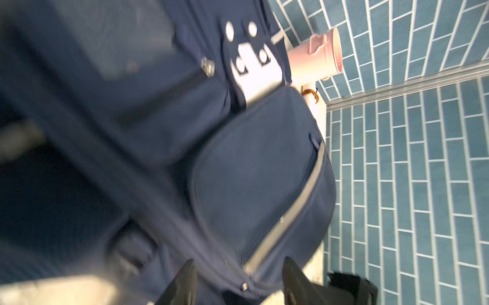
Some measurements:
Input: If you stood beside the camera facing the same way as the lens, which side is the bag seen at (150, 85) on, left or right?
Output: Left
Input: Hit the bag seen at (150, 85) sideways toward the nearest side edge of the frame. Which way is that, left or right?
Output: Left
